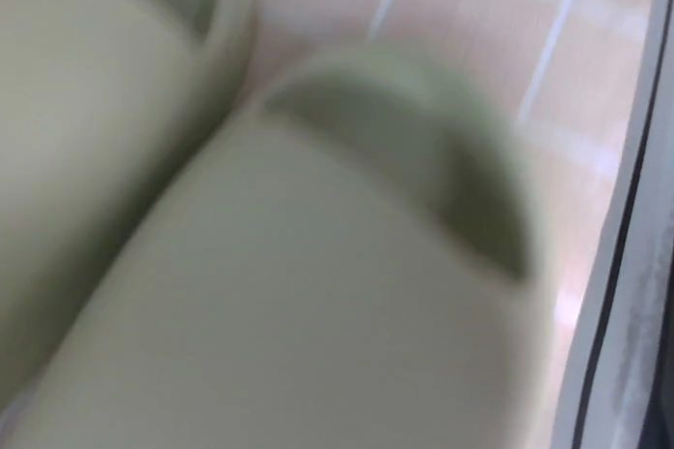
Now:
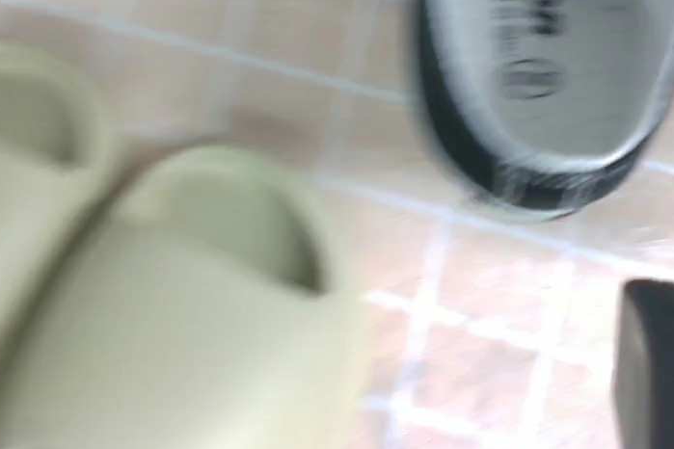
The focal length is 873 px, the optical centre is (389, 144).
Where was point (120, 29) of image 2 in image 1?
out of view
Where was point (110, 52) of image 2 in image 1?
out of view
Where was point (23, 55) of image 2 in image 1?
out of view
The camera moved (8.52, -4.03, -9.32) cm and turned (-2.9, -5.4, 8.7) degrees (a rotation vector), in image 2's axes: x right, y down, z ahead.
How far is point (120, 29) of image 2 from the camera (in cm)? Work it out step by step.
Same point in image 1: out of view, so can't triangulate
Depth by eye ≈ 35.5 cm
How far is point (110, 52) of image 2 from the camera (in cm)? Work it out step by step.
Same point in image 1: out of view, so can't triangulate
Depth by eye ≈ 35.5 cm
